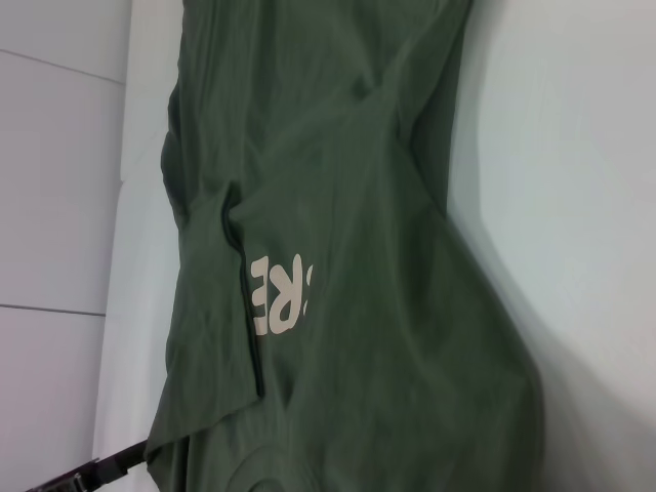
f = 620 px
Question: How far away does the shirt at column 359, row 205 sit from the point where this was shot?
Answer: 34 centimetres.

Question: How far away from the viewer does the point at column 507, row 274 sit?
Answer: 26 centimetres.

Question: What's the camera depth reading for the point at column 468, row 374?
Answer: 26 centimetres.

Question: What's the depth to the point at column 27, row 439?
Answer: 89 centimetres.

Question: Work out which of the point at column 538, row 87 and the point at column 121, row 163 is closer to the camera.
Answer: The point at column 538, row 87.

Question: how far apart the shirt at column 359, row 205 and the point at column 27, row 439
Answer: 77 centimetres.

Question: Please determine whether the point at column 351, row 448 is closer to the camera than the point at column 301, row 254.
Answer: Yes.

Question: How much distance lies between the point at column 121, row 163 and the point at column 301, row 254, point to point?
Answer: 70 centimetres.

